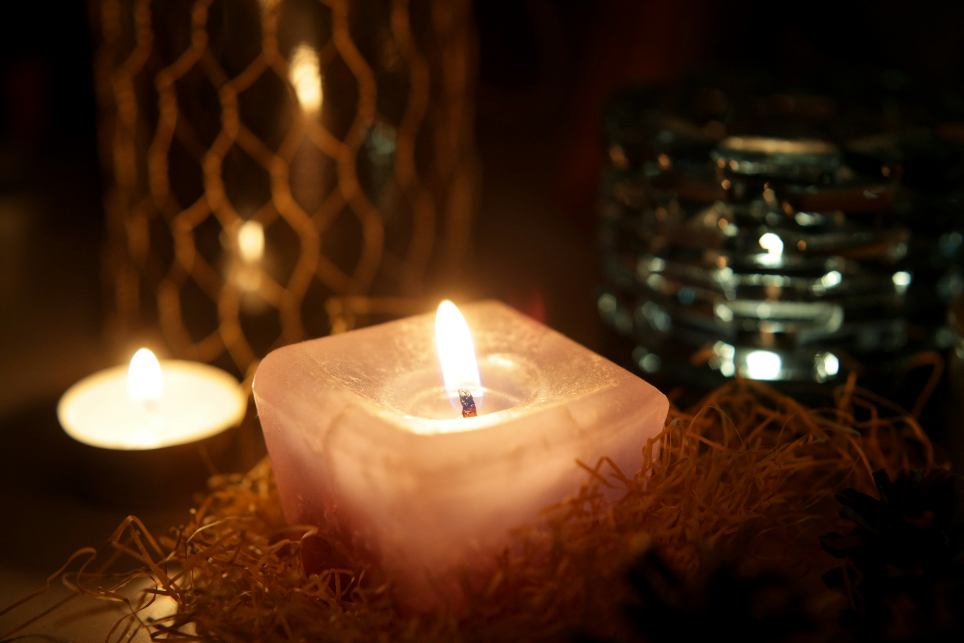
Range to the candle flame seen at <456, 355> in cm? Use a full sentence.
In this image, the depth of the candle flame seen at <456, 355> is roughly 20cm.
Compare the depth of the point at <339, 420> and the wax rim. Which is farther? Use a full sentence.
As for the point at <339, 420> and the wax rim, the farther away is the wax rim.
How far back is the point at <723, 377> relative to the point at <449, 330>, as seen by the camera in cm? Use a full sentence.
Taking the point at <449, 330> as the reference, the point at <723, 377> is farther away by 6cm.
I need to know which is nearer the camera, the point at <205, 293> or the square pillar candle seen at <433, 443>. Use a full sentence.
Of the point at <205, 293> and the square pillar candle seen at <433, 443>, the one in front from the camera's view is the square pillar candle seen at <433, 443>.
